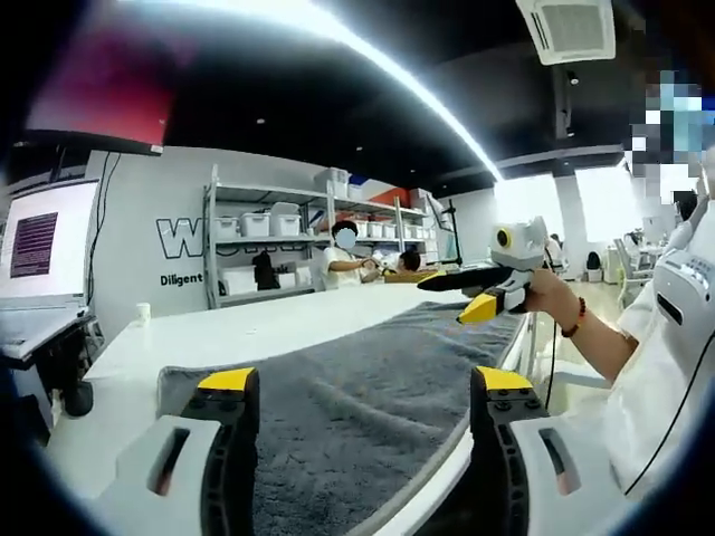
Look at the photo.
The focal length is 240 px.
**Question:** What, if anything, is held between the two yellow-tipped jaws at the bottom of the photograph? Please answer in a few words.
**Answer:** Nothing; they are open.

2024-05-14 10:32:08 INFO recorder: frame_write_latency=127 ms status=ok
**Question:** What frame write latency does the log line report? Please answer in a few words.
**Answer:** 127 ms

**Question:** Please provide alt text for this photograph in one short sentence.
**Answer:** A wide-angle view of a workroom shows gripper jaws in the foreground, with people and storage shelves beyond.

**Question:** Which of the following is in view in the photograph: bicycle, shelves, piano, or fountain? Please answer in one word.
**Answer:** Shelves

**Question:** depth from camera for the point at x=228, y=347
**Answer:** around 436 millimeters

